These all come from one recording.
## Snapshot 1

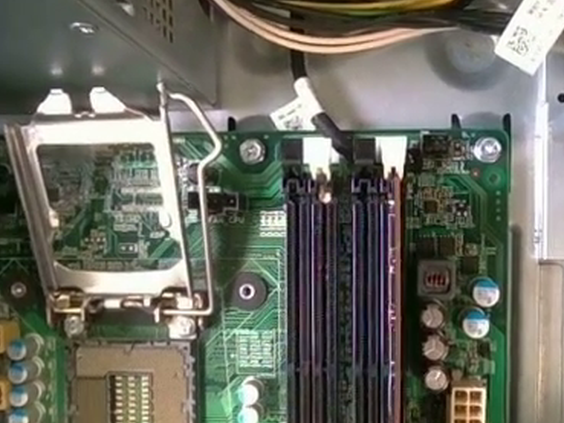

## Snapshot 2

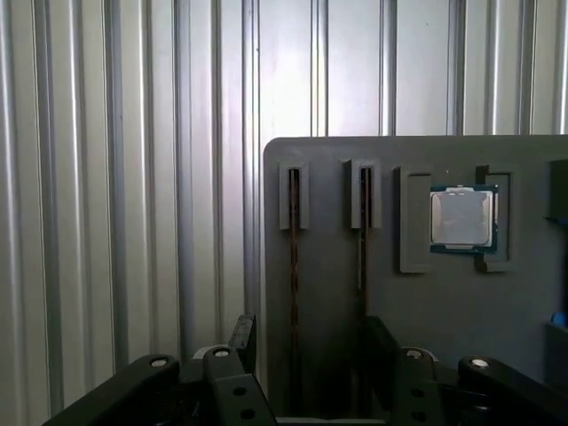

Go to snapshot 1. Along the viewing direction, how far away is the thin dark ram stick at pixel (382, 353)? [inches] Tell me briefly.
About 6.5 inches from the camera.
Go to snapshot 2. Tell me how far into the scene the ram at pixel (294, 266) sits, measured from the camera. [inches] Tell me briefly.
7.4 inches from the camera.
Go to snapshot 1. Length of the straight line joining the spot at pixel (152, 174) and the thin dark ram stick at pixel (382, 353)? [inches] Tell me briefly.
Just about 3.6 inches.
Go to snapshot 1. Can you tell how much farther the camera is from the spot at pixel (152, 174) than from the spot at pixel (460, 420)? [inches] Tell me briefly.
My estimate is 1.1 inches.
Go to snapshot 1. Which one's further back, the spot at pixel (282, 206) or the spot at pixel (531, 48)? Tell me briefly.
The spot at pixel (282, 206) sits farther back.
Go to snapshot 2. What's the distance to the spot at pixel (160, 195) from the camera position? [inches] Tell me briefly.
Depth: 8.0 inches.
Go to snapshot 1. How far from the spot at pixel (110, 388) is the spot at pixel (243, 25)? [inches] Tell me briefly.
The distance is about 4.7 inches.
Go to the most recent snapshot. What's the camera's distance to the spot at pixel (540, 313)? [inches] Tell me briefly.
Looks like 7.8 inches.
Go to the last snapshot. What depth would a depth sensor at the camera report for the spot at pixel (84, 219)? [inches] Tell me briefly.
Around 8.0 inches.
